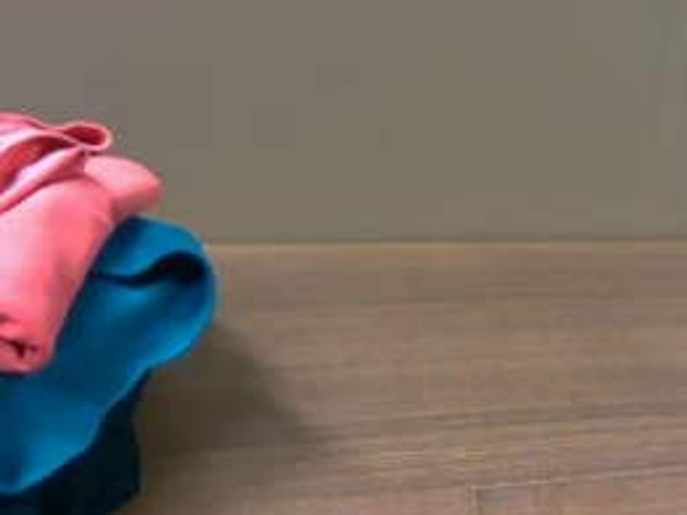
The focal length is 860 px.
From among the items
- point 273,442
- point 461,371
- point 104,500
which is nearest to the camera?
point 104,500

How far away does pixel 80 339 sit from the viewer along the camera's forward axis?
333 mm

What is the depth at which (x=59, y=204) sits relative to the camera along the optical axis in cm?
34.9

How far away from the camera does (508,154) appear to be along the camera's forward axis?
61.0 centimetres

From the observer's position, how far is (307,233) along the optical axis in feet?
2.079

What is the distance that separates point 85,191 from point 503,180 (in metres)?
0.337

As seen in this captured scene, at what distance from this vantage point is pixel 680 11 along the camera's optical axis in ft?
1.864

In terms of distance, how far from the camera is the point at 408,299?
1.801 ft

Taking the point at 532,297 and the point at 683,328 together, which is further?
the point at 532,297

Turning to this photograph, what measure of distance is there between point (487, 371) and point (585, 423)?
6.8cm

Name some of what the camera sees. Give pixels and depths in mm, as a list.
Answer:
- plain wall [545,38]: 575 mm

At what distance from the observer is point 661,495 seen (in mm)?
370

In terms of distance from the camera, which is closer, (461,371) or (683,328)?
(461,371)

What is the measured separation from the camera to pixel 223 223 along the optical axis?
2.065 ft

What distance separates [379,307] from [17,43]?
27.7 centimetres

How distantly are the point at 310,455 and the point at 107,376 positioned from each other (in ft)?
0.365

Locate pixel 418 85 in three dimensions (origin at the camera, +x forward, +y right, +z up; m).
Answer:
(0.589, 0.053, 0.115)

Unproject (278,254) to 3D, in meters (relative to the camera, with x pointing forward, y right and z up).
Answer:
(0.612, -0.043, 0.001)
